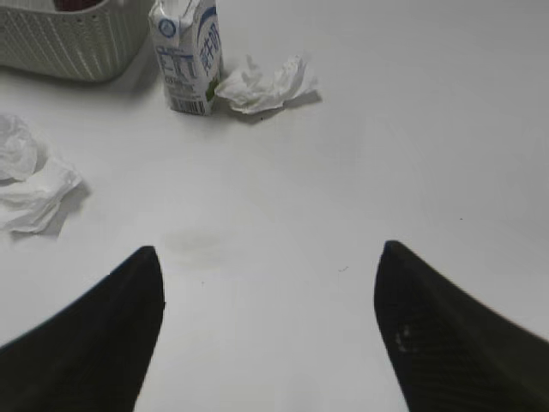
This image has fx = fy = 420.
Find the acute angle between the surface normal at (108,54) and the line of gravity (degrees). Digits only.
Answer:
78
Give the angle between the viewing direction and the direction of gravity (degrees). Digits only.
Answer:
27
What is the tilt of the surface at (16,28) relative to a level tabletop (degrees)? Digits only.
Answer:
85
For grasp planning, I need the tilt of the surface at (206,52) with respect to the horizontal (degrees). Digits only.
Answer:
84
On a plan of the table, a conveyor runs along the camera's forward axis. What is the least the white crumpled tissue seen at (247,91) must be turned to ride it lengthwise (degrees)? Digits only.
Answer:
58
